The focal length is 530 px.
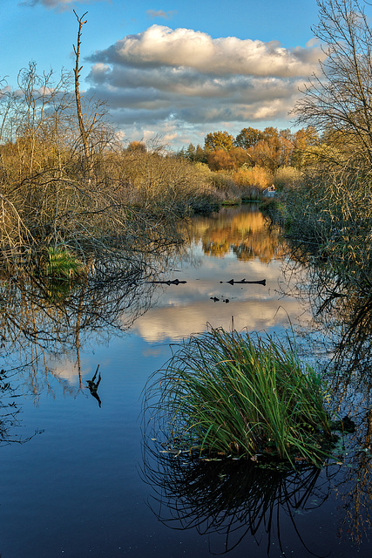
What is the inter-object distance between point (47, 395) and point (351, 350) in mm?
4608

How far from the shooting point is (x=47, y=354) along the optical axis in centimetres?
824

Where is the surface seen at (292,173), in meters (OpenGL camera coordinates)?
(9.70, 9.58, -48.03)

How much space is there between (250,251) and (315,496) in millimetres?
17858

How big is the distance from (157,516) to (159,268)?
13.2 meters

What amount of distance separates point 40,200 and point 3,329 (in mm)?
5595

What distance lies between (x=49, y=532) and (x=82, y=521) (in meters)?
0.24

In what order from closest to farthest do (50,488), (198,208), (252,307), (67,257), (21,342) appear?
(50,488)
(21,342)
(252,307)
(67,257)
(198,208)

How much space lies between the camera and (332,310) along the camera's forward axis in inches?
431

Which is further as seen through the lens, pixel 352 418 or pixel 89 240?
pixel 89 240

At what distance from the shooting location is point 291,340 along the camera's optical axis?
858cm

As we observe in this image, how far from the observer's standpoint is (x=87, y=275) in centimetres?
1464

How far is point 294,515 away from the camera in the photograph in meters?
4.04

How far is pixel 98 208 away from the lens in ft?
48.4

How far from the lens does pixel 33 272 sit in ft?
47.6

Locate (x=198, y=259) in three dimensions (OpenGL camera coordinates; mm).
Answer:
(449, 722, -19375)

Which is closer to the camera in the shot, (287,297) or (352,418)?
(352,418)

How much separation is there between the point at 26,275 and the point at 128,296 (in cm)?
354

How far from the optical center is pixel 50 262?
14.3 meters

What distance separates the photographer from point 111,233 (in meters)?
15.4

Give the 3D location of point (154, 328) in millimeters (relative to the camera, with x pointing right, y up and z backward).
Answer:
(-578, -907, -9695)

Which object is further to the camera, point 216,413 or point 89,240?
point 89,240

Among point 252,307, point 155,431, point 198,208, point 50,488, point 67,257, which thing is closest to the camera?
point 50,488
